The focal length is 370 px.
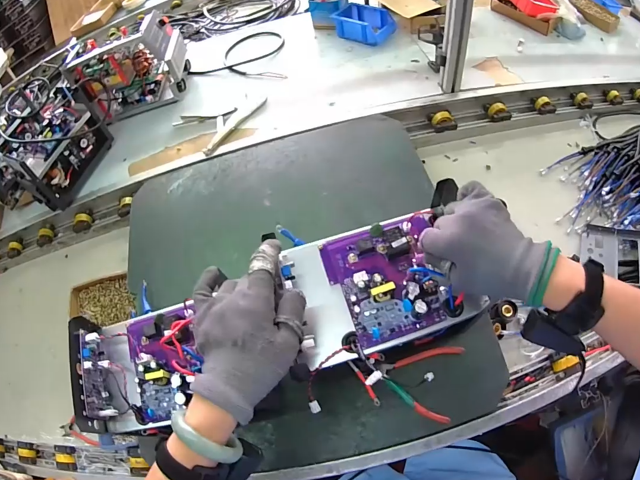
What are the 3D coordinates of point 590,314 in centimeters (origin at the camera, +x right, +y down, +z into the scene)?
(23.8, 6.7, 25.2)

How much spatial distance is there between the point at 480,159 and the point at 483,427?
55.5 cm

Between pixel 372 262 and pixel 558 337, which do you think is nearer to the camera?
pixel 558 337

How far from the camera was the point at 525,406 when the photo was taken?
425 mm

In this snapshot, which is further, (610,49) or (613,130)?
(610,49)

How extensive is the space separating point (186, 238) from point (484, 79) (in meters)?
0.744

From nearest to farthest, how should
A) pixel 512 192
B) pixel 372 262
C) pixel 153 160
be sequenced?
pixel 372 262 → pixel 512 192 → pixel 153 160

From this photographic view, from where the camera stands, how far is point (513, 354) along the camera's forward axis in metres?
0.533

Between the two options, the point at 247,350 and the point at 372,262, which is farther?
the point at 372,262

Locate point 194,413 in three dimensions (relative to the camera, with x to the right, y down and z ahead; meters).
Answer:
(-0.107, 0.147, 0.270)

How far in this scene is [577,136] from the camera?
2.387ft

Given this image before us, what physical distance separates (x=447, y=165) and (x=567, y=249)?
0.314 m

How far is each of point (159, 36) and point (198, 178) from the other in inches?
14.85

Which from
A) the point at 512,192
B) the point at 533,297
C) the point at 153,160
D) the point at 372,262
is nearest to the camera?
the point at 533,297

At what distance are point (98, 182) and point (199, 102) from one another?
1.051ft

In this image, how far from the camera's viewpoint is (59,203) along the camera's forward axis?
0.708 m

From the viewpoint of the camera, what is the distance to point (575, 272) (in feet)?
0.870

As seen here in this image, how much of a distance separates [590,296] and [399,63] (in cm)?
73.1

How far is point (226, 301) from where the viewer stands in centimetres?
32.4

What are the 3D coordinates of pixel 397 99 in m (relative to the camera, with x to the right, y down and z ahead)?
(0.169, -0.310, 0.747)

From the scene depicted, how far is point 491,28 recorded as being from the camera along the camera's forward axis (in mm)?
844

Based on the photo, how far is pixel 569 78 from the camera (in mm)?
730

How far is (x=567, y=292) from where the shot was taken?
26.3cm
